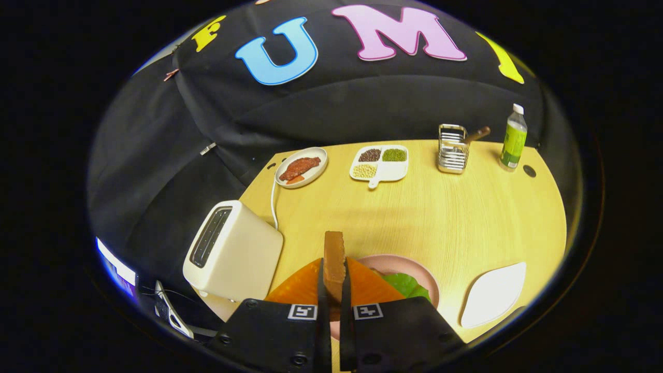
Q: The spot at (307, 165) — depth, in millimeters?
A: Roughly 564 millimeters from the viewpoint.
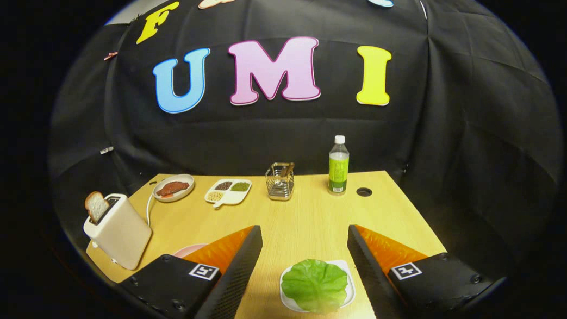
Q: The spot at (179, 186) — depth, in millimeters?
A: Roughly 672 millimeters from the viewpoint.
